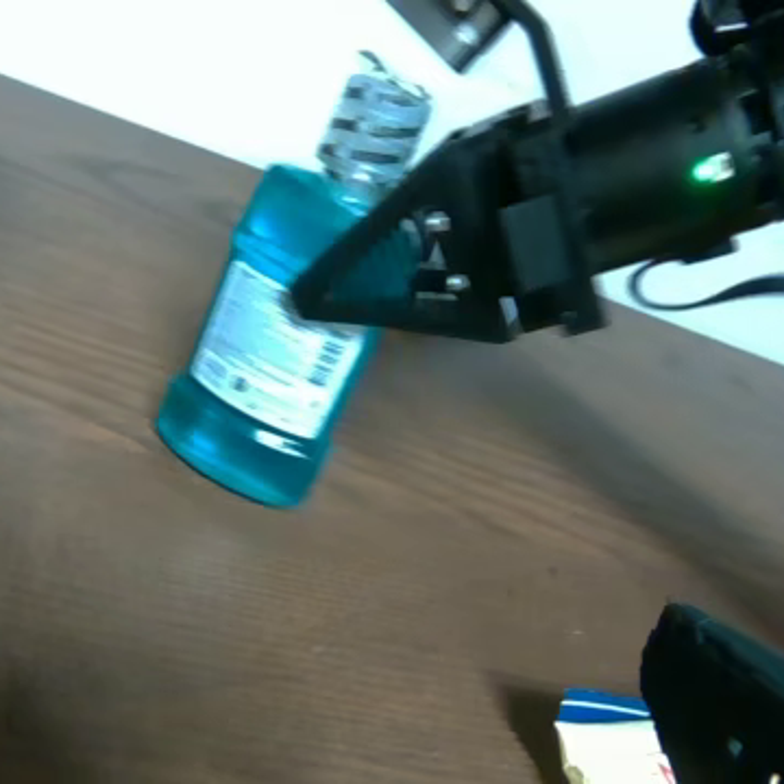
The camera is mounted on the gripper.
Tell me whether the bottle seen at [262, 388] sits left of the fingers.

yes

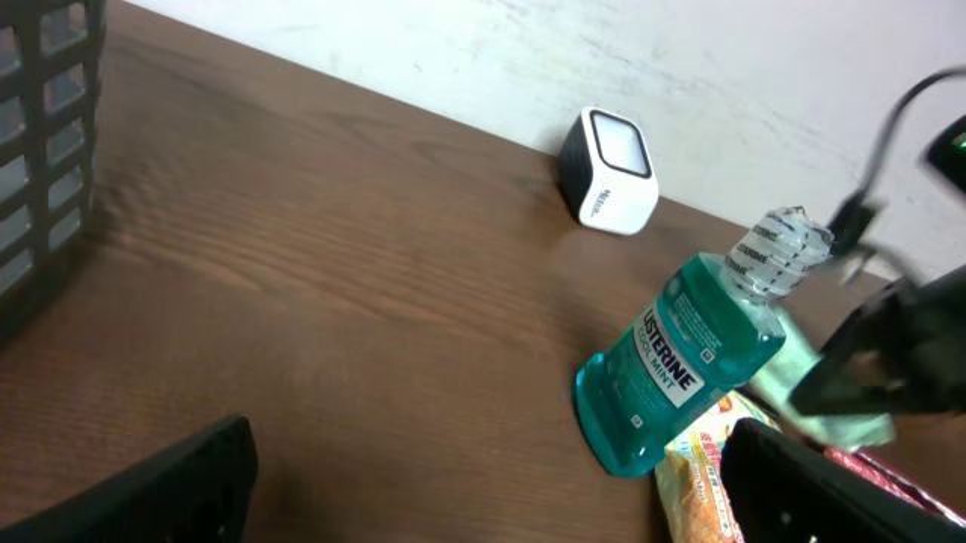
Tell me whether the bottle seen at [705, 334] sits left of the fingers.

no

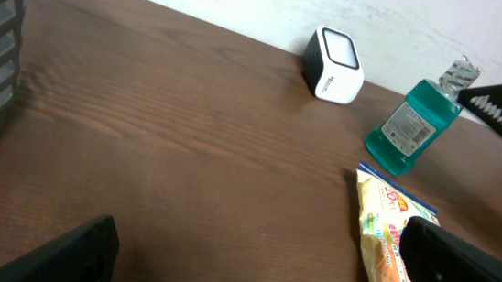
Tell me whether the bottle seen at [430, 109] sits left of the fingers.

no

